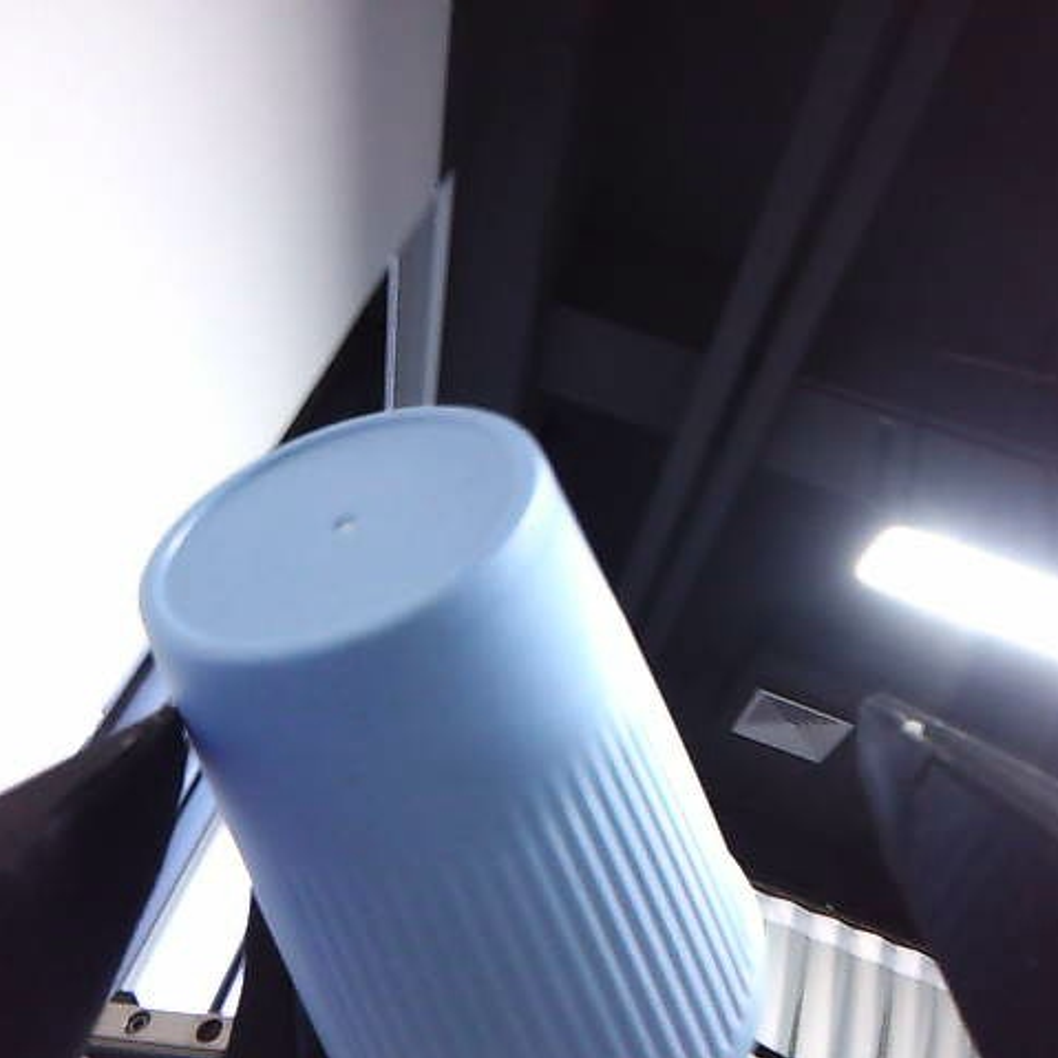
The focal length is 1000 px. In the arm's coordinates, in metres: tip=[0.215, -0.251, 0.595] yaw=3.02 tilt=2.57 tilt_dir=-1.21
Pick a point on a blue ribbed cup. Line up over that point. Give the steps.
Blue ribbed cup: at (495, 873)
Where the gripper would land: (426, 1033)
Gap right in the image ≈ 0.004 m
Gap up in the image ≈ -0.017 m, ignoring height (the point only appears above the landing spot because of the viewpoint)
Image right, in the arm's axes = (cos(yaw), sin(yaw)) = (cos(3.02), sin(3.02)) = (-0.993, 0.121)
Image up, in the arm's axes = (-sin(yaw), cos(yaw)) = (-0.121, -0.993)
Move = gap right × image right + gap up × image up = 0.004 × (-0.993, 0.121) + (-0.017) × (-0.121, -0.993) = (-0.002, 0.017) m
Goal = tip + move = (0.215, -0.251) + (-0.002, 0.017) = (0.213, -0.234) m
Distance to move = √((-0.002)² + 0.017²) = 0.017 m
Lined up before the move (within 0.02 m)? 0.017 < 0.02, so yes
